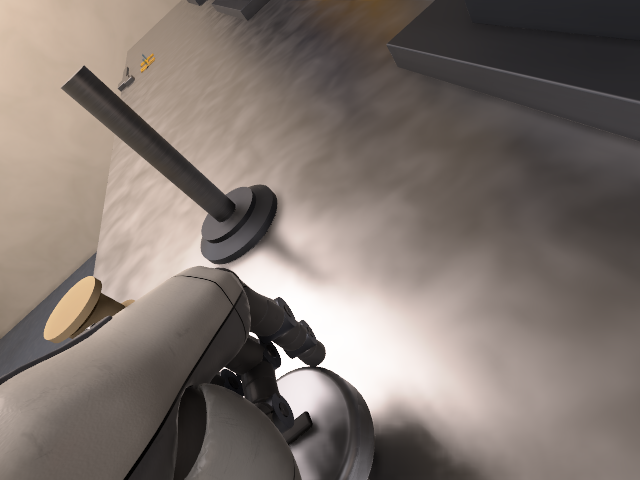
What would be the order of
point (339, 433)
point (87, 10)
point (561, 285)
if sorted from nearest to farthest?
point (339, 433) → point (561, 285) → point (87, 10)

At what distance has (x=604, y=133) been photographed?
244mm

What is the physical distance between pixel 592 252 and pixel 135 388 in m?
0.219

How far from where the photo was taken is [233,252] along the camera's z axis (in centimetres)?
39.0

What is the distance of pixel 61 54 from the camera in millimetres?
2764

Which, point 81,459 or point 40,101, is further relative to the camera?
point 40,101

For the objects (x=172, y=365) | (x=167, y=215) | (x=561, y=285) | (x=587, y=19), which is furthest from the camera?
(x=167, y=215)

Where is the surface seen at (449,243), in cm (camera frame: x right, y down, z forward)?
(8.4, 0.2, 26.1)

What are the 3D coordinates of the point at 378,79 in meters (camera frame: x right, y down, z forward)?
(0.065, -0.179, 0.447)

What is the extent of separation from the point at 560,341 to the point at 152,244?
48.4 cm

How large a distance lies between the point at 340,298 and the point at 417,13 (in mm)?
392

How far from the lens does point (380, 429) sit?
0.705 ft

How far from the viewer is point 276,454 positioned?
0.096m

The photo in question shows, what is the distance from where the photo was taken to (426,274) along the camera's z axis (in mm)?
257

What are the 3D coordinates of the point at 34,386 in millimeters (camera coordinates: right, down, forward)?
(-51, 26, 71)

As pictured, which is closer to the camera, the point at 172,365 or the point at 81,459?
the point at 81,459

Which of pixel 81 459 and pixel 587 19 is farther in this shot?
pixel 587 19

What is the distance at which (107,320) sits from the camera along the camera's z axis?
0.102 meters

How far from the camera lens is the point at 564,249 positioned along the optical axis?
0.216m

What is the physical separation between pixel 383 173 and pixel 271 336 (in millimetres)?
207

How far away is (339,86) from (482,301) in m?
0.356

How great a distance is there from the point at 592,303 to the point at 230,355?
17.4 centimetres

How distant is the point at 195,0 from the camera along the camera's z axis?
1802 mm
